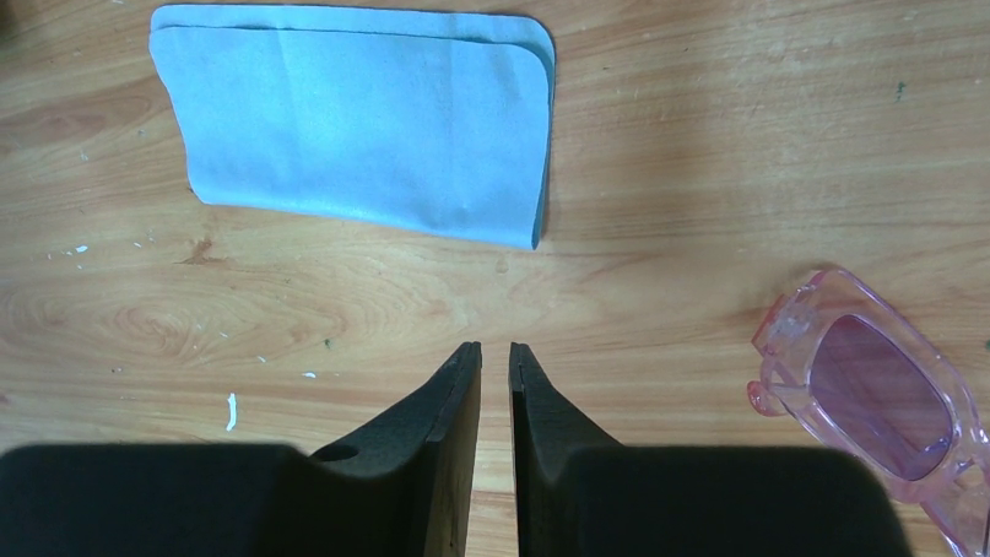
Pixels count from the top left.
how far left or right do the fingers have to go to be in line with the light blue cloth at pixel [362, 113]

Left: 44 millimetres.

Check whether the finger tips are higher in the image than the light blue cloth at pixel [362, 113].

No.

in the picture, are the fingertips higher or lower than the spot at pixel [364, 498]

Higher.

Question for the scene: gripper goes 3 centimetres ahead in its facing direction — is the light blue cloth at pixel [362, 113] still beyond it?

Yes.

